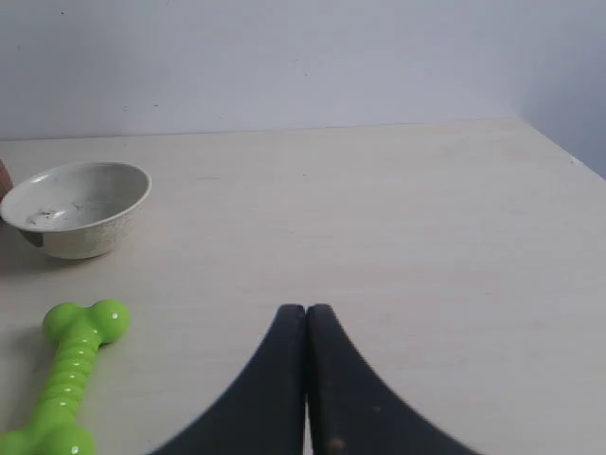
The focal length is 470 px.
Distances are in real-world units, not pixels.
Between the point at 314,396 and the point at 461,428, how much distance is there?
0.801 feet

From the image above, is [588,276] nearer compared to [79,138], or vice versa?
[588,276]

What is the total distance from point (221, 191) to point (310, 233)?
5.22 inches

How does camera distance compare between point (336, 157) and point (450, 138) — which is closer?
point (336, 157)

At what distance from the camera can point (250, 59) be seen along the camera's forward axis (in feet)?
2.104

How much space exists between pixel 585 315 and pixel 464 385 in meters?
0.132

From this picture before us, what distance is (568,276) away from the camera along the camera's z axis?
41.2 cm

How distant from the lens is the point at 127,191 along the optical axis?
0.480 m

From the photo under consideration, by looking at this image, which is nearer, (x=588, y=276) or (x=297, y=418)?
(x=297, y=418)

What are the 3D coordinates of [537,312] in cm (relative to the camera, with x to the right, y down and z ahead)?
(18.8, 8.1, 37.5)

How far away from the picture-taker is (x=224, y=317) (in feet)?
1.215

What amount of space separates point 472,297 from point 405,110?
38.5cm

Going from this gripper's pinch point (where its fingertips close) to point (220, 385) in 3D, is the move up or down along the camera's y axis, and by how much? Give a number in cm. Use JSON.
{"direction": "down", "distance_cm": 8.5}

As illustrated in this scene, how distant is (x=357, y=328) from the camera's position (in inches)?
14.14

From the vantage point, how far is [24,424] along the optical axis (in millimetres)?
292

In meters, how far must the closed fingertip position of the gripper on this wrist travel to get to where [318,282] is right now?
0.285

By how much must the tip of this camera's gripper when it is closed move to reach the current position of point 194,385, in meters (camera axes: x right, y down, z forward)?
(-0.073, 0.084, 0.197)

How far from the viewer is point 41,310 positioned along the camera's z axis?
0.377 meters

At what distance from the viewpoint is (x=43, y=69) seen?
626 mm

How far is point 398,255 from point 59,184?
0.345m

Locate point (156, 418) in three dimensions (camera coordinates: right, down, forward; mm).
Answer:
(-91, 131, 296)

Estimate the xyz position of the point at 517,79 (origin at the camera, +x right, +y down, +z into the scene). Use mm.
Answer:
(319, -193, 694)

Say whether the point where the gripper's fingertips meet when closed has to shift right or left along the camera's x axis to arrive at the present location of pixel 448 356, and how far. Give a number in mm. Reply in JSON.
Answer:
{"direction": "right", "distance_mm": 104}

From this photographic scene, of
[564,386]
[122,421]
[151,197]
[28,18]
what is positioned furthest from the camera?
[28,18]

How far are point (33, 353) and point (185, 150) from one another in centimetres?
35.3

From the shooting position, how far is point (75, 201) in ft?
1.594

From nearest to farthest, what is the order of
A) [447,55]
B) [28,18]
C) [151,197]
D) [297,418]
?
[297,418]
[151,197]
[28,18]
[447,55]
